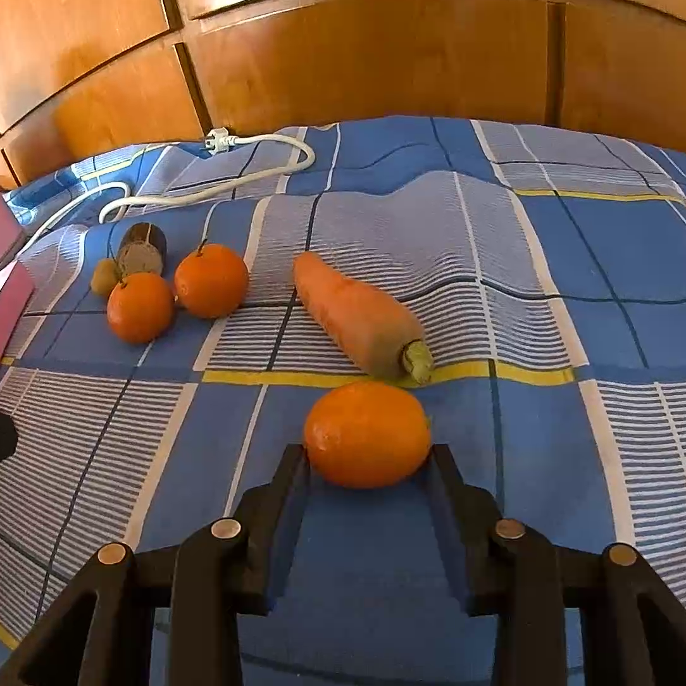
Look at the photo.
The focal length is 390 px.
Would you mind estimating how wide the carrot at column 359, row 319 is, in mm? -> 28 mm
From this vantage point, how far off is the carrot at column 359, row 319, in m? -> 0.145 m
